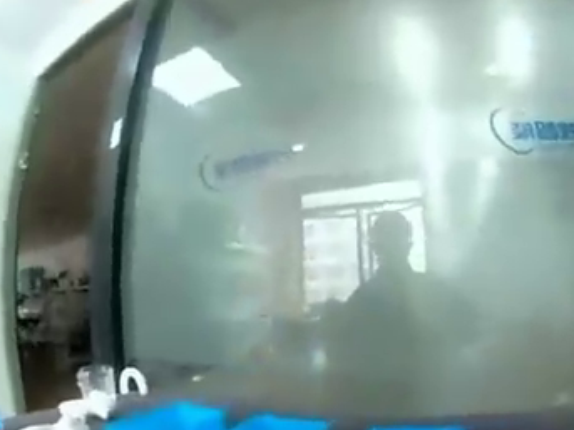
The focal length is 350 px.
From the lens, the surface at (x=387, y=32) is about 71.9 cm away.
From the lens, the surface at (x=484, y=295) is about 54.3 cm away.
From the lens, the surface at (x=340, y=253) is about 67.1 cm away.
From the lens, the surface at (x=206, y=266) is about 80.0 cm away.
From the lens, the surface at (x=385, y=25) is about 72.5 cm away.
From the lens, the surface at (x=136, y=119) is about 101.9 cm away.
